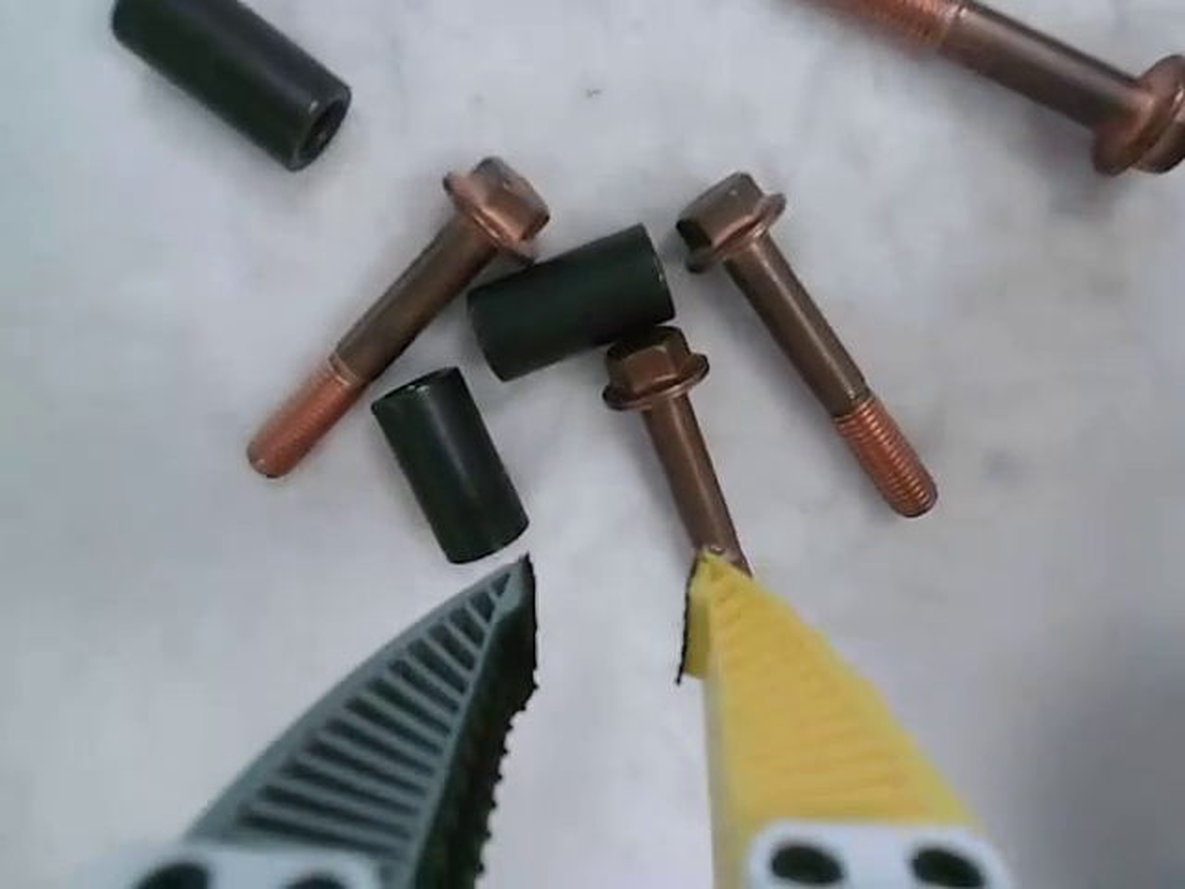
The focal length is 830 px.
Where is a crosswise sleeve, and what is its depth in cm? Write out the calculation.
Position in the image: (569, 302)
Edges: (476, 338), (663, 269)
Size in the image = √((663 − 476)² + (338 − 269)²) = 199 px
Physical size ≈ 3.7 cm
Depth = focal length × physical size / size in the image = 830 × 3.7 / 199 = 15.4 cm
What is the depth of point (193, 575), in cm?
18.4
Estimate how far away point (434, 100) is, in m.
0.162
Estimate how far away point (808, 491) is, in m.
0.176
